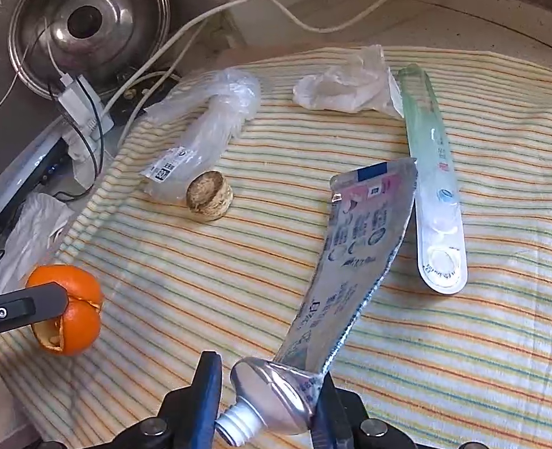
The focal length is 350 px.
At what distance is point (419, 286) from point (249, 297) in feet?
0.313

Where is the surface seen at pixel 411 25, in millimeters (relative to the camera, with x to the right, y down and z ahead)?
(178, -266, 380)

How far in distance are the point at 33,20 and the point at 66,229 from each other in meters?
0.425

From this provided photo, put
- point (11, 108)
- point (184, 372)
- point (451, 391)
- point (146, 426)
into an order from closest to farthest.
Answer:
point (146, 426) < point (451, 391) < point (184, 372) < point (11, 108)

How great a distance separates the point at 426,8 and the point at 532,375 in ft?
1.622

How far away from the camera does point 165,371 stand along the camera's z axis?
0.613 ft

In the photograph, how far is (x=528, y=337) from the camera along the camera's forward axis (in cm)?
11.9

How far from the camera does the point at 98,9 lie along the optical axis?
0.459 m

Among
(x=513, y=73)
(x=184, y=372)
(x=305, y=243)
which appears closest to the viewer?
(x=184, y=372)

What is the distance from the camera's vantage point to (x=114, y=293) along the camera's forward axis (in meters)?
0.244

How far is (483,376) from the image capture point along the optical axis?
0.388ft

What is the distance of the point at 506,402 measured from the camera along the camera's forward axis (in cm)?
10.6

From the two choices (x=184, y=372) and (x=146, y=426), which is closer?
(x=146, y=426)

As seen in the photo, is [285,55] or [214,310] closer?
[214,310]

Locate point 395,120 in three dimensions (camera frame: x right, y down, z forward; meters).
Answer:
(0.090, -0.081, 0.247)

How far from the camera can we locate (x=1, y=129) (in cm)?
52.1

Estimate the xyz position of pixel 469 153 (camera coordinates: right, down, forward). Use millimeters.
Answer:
(128, -50, 203)

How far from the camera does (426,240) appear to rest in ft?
0.549

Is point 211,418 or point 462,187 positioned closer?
point 211,418

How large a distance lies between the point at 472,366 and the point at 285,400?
0.093 meters

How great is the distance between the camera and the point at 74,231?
31.7 centimetres

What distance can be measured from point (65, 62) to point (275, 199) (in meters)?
0.515

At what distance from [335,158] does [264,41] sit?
0.290m
